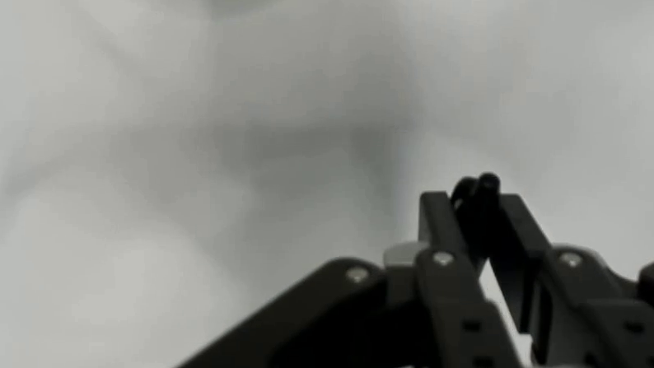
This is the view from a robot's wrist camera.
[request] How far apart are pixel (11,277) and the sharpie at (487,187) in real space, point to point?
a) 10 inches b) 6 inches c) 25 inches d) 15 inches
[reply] a)
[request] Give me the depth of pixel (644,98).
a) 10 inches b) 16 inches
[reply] a)
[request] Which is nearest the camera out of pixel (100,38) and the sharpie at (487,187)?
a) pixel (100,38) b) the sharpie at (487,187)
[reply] b)
